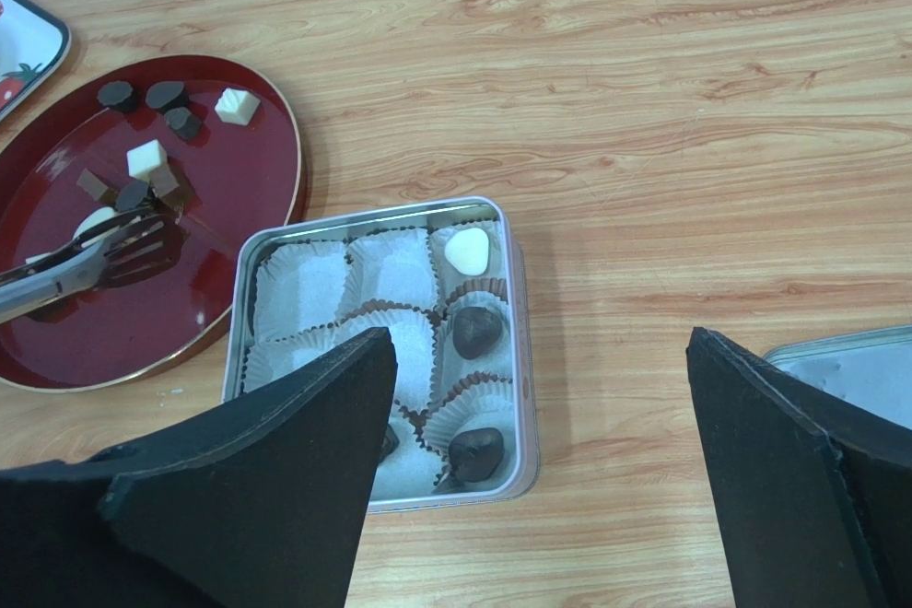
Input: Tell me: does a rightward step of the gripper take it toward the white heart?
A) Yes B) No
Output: B
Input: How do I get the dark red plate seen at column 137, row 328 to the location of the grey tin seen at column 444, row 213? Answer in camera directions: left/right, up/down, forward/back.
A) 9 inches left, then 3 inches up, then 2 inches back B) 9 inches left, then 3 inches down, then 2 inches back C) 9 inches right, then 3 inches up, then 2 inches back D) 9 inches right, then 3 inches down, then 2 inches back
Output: C
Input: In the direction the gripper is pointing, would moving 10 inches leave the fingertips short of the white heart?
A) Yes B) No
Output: B
